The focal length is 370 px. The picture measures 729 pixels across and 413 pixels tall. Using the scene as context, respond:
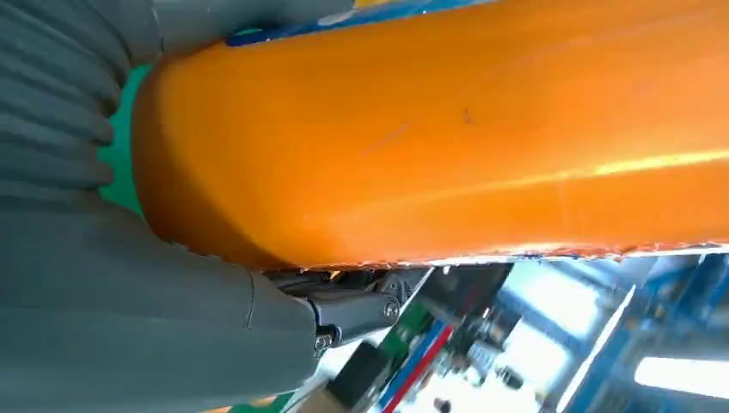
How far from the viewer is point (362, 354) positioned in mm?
1126

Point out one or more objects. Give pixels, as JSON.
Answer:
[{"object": "bottle", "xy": [448, 130]}]

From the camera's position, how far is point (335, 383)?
1088mm
